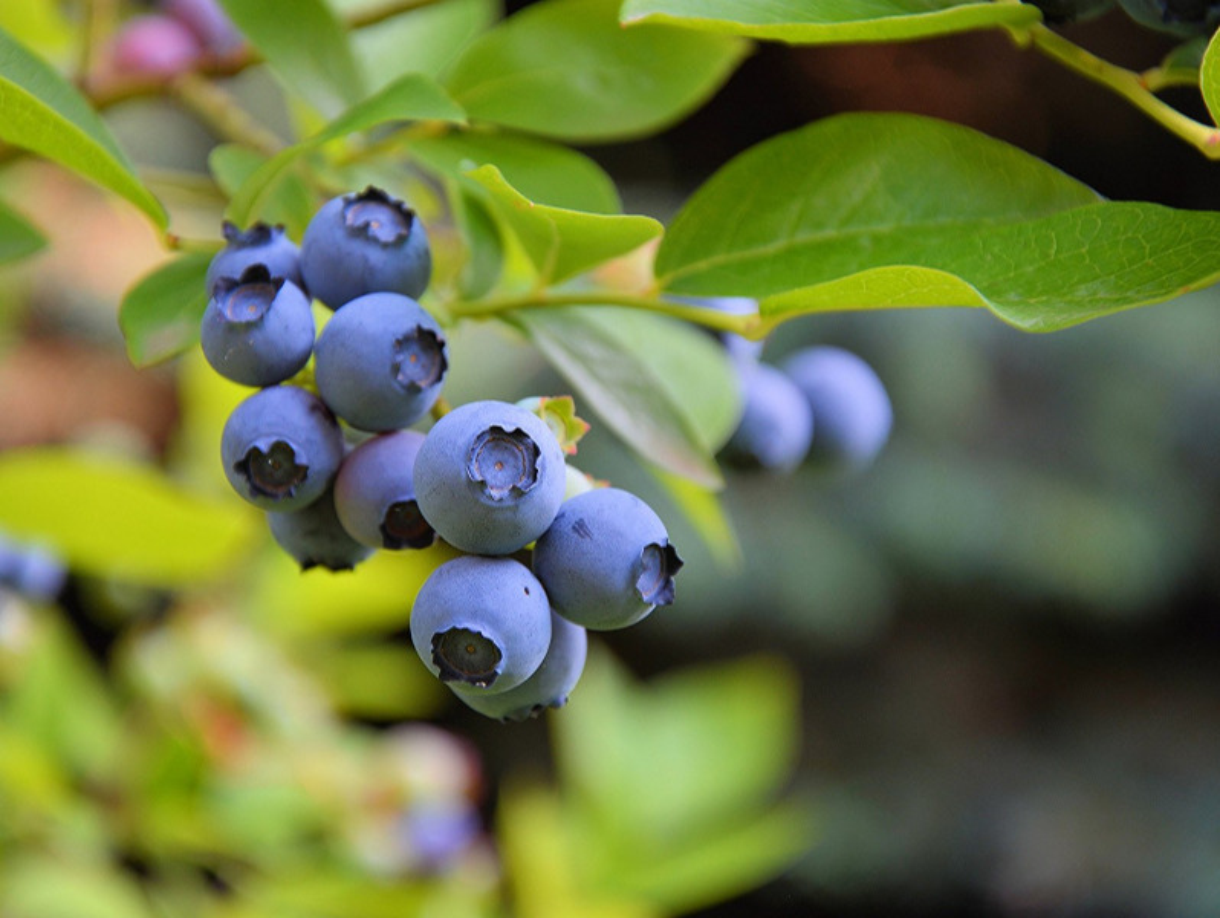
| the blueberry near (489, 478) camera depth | 16.0cm |
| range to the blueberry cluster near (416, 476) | 16.6cm |
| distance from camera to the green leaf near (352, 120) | 18.6cm |
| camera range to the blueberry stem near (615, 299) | 20.0cm |
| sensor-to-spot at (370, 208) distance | 17.9cm |
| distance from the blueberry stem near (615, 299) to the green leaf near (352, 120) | 3.5cm |
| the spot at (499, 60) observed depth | 22.7cm |
